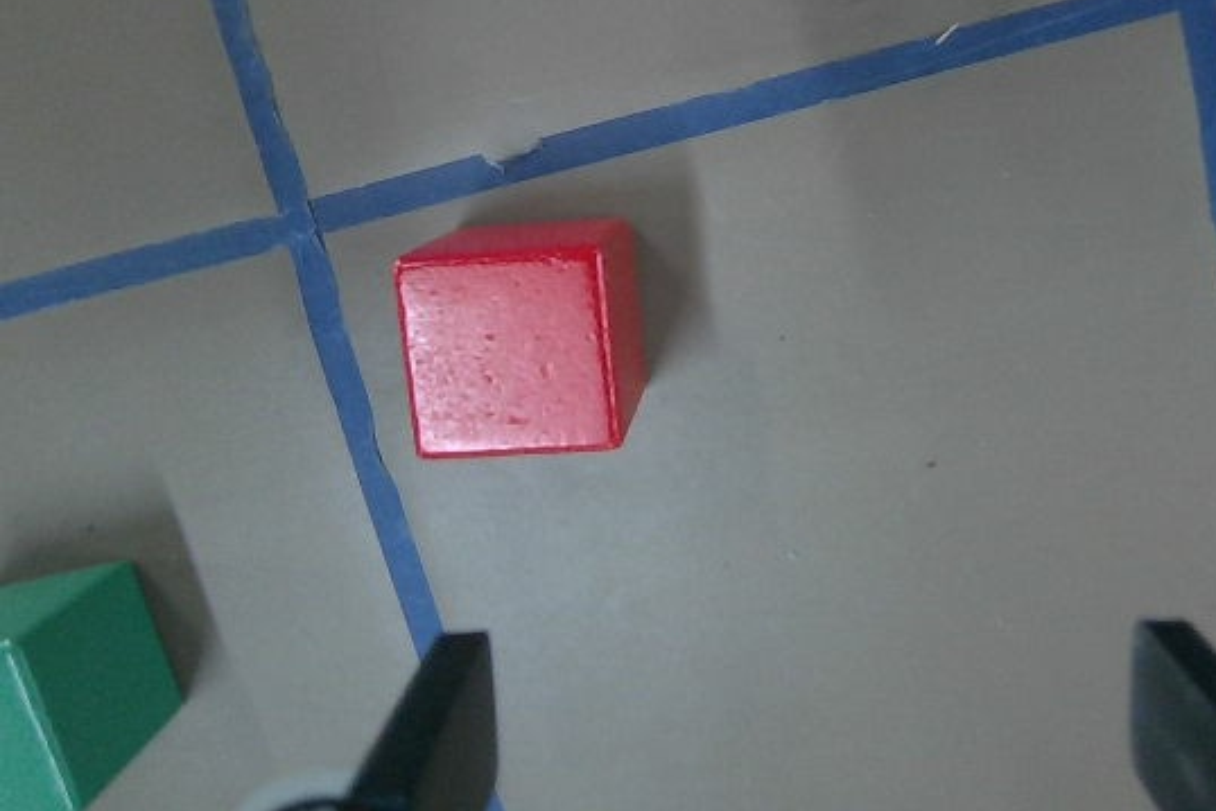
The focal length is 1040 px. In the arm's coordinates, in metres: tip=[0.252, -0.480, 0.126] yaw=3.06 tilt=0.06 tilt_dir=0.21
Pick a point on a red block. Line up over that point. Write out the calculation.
Red block: pixel (520, 315)
Spot straight below the gripper: (798, 428)
Error right in the image: about -0.064 m
Error up in the image: about 0.041 m
Image right, in the arm's axes = (cos(yaw), sin(yaw)) = (cos(3.06), sin(3.06)) = (-0.997, 0.082)
Image up, in the arm's axes = (-sin(yaw), cos(yaw)) = (-0.082, -0.997)
Move = error right * image right + error up * image up = -0.064 * (-0.997, 0.082) + 0.041 * (-0.082, -0.997) = (0.060, -0.046) m
Target = tip + move = (0.252, -0.480) + (0.060, -0.046) = (0.312, -0.526) m
Distance to move = sqrt(0.060^2 + (-0.046)^2) = 0.076 m
Already lined up (within 0.02 m)? 0.076 >= 0.02, so no
